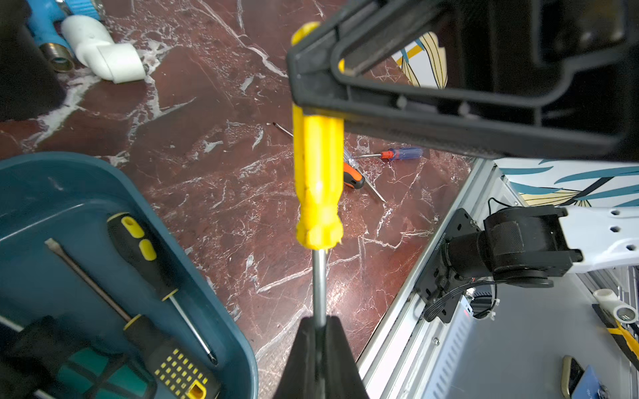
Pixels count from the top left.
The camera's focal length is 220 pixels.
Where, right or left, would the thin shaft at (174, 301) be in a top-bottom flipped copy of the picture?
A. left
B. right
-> A
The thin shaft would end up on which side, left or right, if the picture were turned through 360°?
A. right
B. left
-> B
